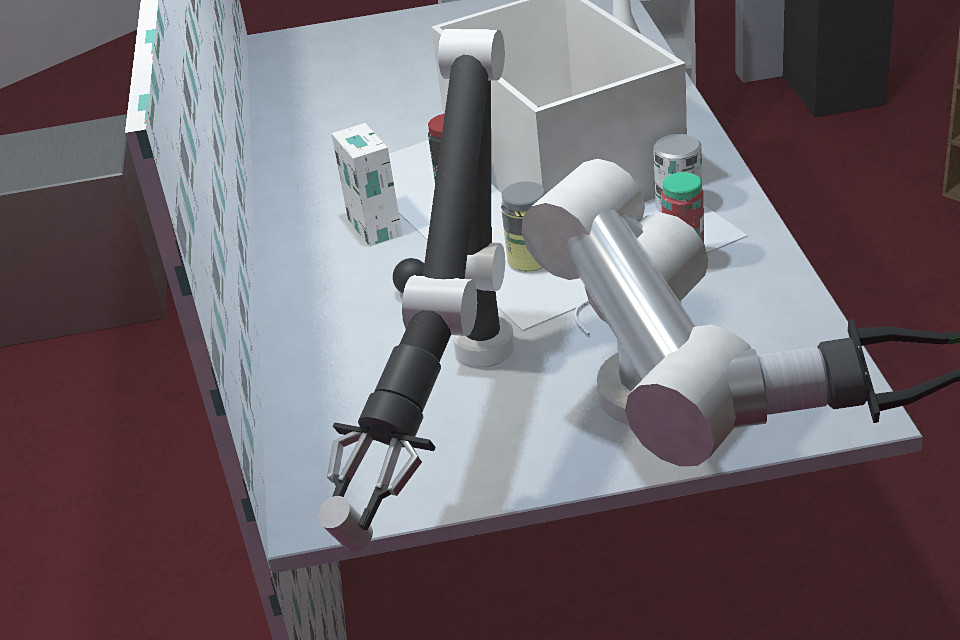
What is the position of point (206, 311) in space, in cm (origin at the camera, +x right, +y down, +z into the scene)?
(-29.8, -0.9, 150.3)

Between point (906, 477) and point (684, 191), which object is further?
point (906, 477)

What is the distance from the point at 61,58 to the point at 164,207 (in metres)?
4.04

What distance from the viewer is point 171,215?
4.497 feet

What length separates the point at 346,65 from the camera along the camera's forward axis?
108.55 inches

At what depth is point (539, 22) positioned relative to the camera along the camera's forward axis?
2.40 metres

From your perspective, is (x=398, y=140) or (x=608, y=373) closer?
(x=608, y=373)

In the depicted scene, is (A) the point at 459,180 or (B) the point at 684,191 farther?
(B) the point at 684,191

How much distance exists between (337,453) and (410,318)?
0.580 feet

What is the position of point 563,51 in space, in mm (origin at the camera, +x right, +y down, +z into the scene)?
(149, -478, 2452)

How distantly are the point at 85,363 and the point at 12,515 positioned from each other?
553 millimetres

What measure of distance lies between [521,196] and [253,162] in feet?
2.12

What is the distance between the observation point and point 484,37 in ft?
5.75

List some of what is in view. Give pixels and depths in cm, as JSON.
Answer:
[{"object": "box", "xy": [367, 184], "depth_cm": 214.1}]

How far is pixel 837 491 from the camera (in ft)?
9.46

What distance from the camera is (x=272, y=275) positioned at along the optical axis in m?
2.16

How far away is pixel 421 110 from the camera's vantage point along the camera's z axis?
2.56m

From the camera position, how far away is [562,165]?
210.7 centimetres
